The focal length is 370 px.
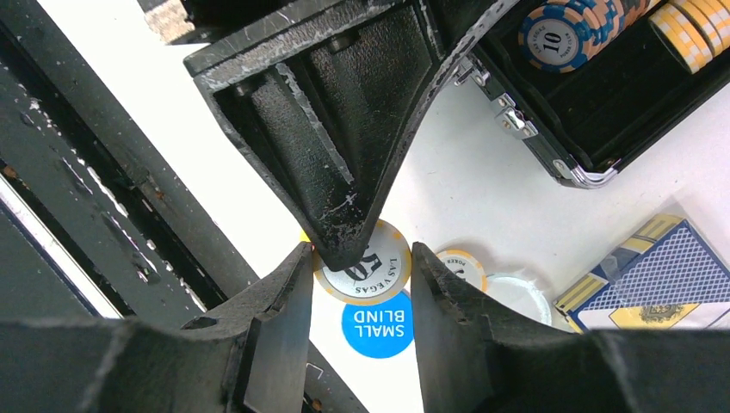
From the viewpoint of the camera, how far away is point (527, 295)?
0.242 metres

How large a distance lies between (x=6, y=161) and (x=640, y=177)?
40.8 centimetres

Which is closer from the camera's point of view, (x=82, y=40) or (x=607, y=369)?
(x=607, y=369)

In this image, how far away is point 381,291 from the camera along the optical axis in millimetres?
147

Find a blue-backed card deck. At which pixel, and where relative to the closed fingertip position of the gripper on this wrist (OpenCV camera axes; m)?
[654, 275], offset (0.175, 0.025, 0.073)

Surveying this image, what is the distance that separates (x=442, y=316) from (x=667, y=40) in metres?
0.211

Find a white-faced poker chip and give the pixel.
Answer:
(372, 262)

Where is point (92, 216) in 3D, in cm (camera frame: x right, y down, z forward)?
(-18.0, 0.6, 23.9)

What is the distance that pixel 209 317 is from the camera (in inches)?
3.04

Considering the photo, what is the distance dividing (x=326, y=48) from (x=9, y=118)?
252mm

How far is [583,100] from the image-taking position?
224 millimetres

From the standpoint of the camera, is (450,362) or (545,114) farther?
(545,114)

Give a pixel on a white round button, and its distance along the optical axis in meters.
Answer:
(516, 298), 0.243 meters

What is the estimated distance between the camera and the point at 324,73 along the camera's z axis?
105 mm

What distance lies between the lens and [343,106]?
4.33 inches

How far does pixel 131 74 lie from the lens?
231 mm

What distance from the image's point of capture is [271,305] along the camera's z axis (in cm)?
8.3

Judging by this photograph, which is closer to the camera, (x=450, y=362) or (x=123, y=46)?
(x=450, y=362)

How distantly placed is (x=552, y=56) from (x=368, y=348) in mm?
209

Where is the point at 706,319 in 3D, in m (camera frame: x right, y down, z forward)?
(0.207, 0.069, 0.225)
